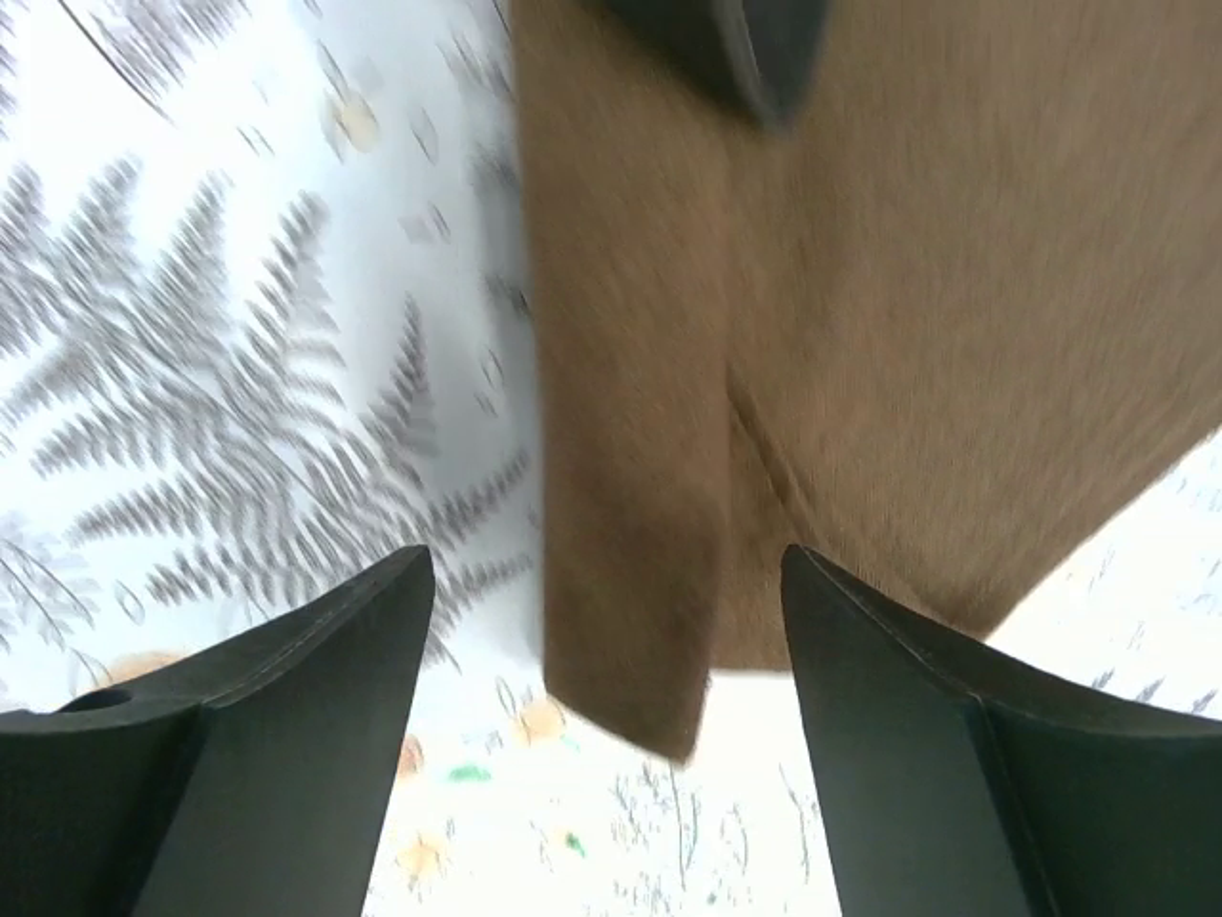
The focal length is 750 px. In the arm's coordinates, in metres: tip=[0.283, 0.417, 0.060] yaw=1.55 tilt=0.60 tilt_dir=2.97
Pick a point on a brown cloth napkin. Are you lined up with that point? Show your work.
Brown cloth napkin: pixel (905, 333)
Where the gripper would land, going straight down: (600, 542)
Error right in the image ≈ 0.076 m
Error up in the image ≈ 0.040 m
Image right, in the arm's axes = (cos(yaw), sin(yaw)) = (cos(1.55), sin(1.55)) = (0.021, 1.000)
Image up, in the arm's axes = (-sin(yaw), cos(yaw)) = (-1.000, 0.021)
Move = error right * image right + error up * image up = 0.076 * (0.021, 1.000) + 0.040 * (-1.000, 0.021) = (-0.038, 0.077) m
New position = tip + move = (0.283, 0.417) + (-0.038, 0.077) = (0.245, 0.494) m
Distance to move = sqrt((-0.038)^2 + 0.077^2) = 0.086 m
Lined up (within 0.02 m)? 0.086 >= 0.02, so no
